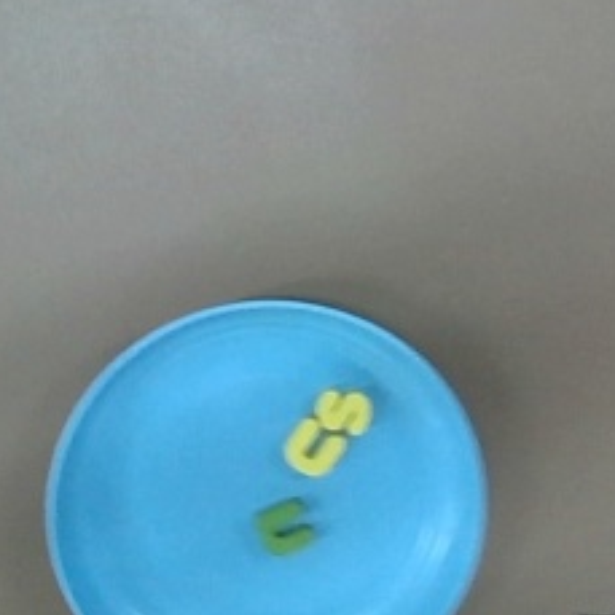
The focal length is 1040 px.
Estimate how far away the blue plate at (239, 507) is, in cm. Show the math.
Actual span ≈ 19.9 cm
Opposite edges: (46, 507), (484, 507)
Span in pixels = 484 − 46 = 438 px
Distance = focal length × actual span ÷ span in pixels = 1040 × 19.9 ÷ 438 = 47.3 cm
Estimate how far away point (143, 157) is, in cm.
47.0
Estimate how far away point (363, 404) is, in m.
0.484
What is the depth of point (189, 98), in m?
0.468
